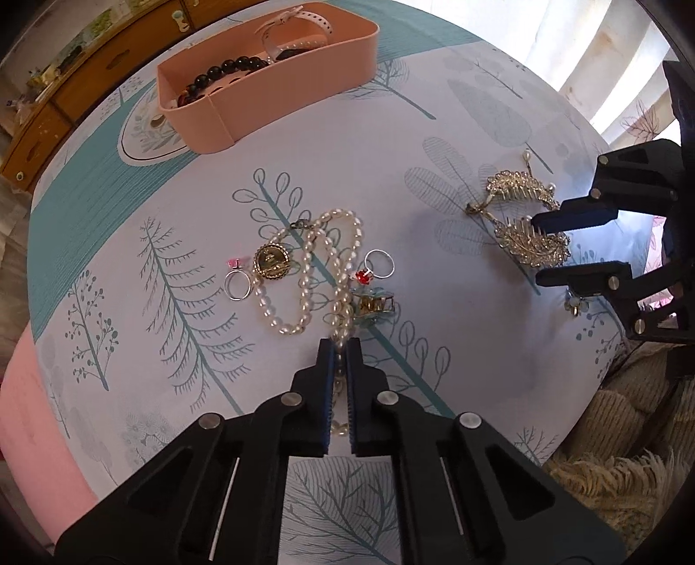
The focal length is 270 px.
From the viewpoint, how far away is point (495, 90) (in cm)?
17.5

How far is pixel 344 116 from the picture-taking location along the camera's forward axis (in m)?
0.167

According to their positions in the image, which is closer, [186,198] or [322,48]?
[322,48]

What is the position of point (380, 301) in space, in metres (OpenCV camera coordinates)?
(0.019, 0.013, 0.124)

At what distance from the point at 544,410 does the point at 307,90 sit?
265mm

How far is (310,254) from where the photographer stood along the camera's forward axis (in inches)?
5.55

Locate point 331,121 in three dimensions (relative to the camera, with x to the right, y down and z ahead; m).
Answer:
(-0.007, -0.107, 0.167)

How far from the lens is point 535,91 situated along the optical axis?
17.7 centimetres

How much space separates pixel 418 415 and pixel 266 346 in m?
0.087

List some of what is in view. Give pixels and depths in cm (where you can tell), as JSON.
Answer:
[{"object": "pearl necklace", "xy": [307, 269]}, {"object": "gold coin pendant", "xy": [270, 262], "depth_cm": 13.9}, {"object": "black bead bracelet", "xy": [217, 76]}, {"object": "small teal clip", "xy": [374, 304], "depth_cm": 12.4}, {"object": "pink organizer box", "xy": [278, 83], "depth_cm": 14.1}, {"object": "small earring", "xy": [576, 304]}]

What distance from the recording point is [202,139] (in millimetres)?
151

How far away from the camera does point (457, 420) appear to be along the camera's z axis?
65mm

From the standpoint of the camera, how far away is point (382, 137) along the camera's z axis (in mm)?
161

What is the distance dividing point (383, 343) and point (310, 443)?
0.072m

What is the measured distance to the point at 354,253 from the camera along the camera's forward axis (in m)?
0.137

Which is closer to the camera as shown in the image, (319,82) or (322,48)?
(322,48)

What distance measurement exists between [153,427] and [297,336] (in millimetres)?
121

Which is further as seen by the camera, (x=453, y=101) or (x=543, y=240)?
(x=453, y=101)
